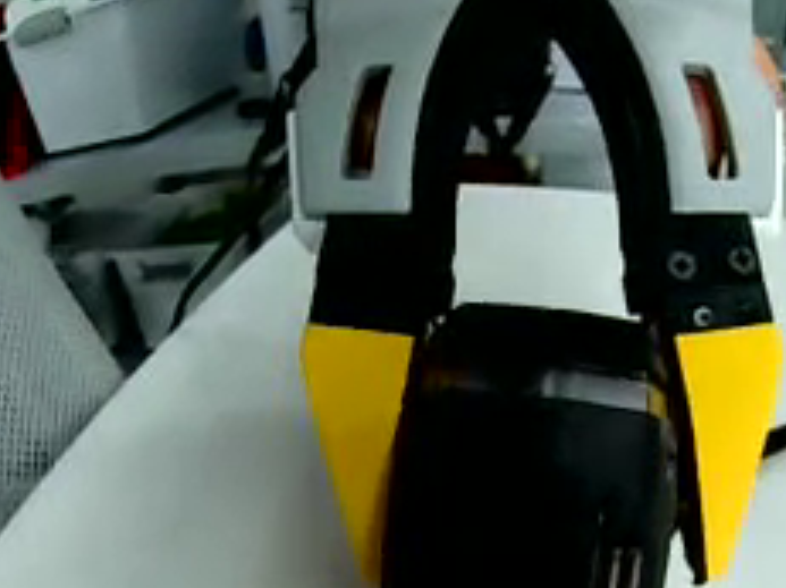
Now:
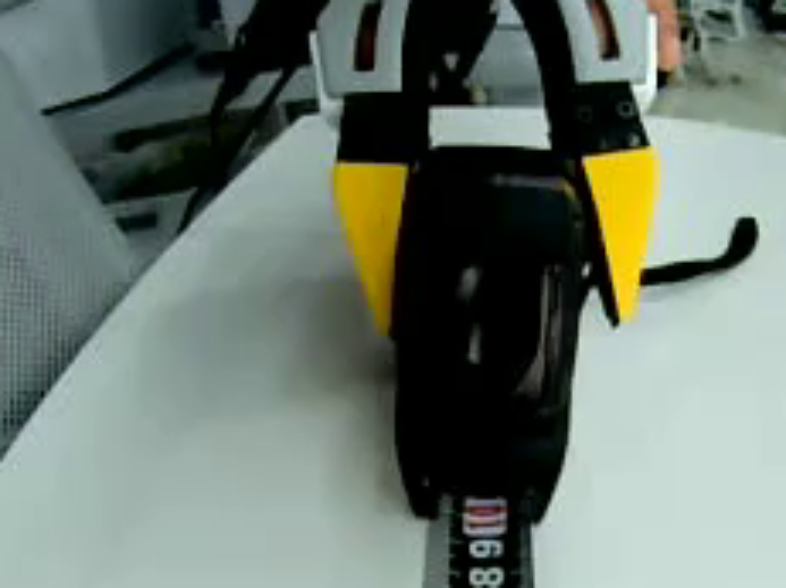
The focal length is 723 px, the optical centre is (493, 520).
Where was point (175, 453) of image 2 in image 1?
out of view
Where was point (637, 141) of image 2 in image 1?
[756, 310]
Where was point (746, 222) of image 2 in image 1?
out of view
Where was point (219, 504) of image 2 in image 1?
out of view
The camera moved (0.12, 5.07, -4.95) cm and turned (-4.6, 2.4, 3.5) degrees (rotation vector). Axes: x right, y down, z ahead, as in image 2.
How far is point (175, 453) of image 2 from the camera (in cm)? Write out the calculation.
In image 1: out of view, so can't triangulate
Depth by eye ~ 20.7 cm
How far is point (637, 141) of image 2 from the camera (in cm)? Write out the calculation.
In image 1: (756, 310)
Lens distortion: too large to triangulate
Depth by eye ~ 17.4 cm
